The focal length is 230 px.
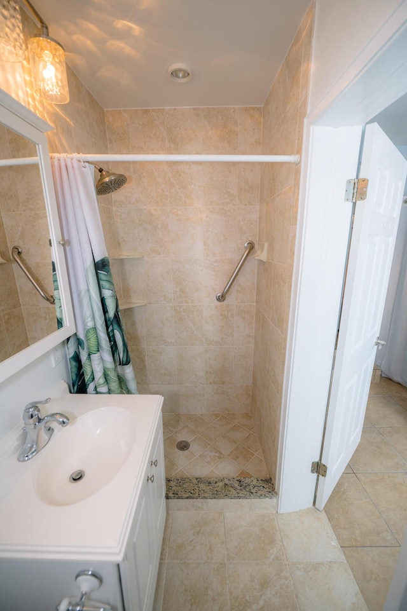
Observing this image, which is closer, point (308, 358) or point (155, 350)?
point (308, 358)

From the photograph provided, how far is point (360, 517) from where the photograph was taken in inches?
53.7

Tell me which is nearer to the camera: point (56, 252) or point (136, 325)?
point (56, 252)

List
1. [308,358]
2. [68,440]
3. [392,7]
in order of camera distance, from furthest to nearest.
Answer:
1. [308,358]
2. [68,440]
3. [392,7]

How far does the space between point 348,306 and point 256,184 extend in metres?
1.17

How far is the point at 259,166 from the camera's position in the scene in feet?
5.67

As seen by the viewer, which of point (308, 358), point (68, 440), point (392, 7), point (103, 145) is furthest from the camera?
point (103, 145)

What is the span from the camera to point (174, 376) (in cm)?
209

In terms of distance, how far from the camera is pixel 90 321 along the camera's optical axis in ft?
3.81

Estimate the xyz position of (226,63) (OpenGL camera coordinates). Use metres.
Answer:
(0.12, 1.29, -1.26)

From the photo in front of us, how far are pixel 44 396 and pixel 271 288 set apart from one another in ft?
4.31

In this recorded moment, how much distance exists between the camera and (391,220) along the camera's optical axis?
4.09 feet

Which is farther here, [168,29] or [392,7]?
[168,29]

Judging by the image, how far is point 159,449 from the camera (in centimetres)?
111

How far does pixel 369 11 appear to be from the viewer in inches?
23.9

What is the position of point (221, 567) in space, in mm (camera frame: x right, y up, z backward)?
(88, -1277, -1146)

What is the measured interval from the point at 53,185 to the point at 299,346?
1.34m

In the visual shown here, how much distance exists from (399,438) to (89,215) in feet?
8.97

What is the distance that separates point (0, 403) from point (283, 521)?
1.54m

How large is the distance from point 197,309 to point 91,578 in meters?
1.55

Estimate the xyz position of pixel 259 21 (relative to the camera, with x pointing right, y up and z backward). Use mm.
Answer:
(244, 1227, -1017)

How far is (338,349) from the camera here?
3.76 ft

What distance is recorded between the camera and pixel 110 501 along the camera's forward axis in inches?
26.2
